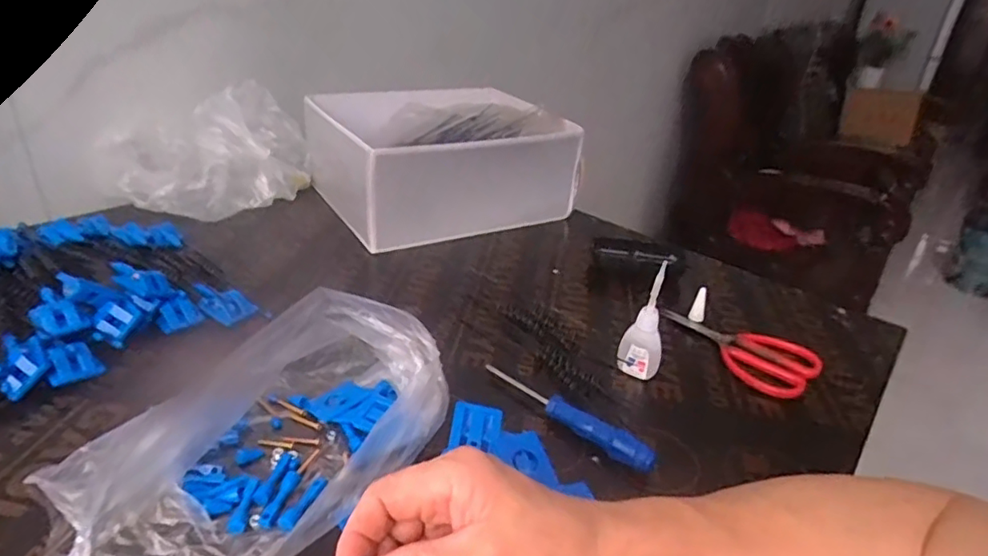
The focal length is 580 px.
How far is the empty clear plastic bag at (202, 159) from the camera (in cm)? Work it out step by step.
Edges: (109, 195), (295, 120)
True size across the line of sight ≈ 25.1 cm
Size in pixels = sqrt((295 - 109)^2 + (195 - 120)^2) = 201 px
Distance = focal length * true size / size in pixels = 580 * 25.1 / 201 = 72.4 cm
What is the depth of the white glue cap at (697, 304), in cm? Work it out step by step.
Edges: (705, 286), (694, 321)
True size across the line of sight ≈ 3.7 cm
Size in pixels = sqrt((705 - 694)^2 + (321 - 286)^2) = 37 px
Distance = focal length * true size / size in pixels = 580 * 3.7 / 37 = 58.0 cm
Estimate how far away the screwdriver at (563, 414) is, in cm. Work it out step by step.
Edges: (488, 364), (649, 471)
True size across the line of sight ≈ 14.8 cm
Size in pixels = sqrt((649 - 488)^2 + (471 - 364)^2) = 193 px
Distance = focal length * true size / size in pixels = 580 * 14.8 / 193 = 44.5 cm
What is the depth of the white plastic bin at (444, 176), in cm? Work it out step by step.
Edges: (310, 174), (581, 163)
True size across the line of sight ≈ 35.8 cm
Size in pixels = sqrt((581 - 310)^2 + (174 - 163)^2) = 271 px
Distance = focal length * true size / size in pixels = 580 * 35.8 / 271 = 76.6 cm
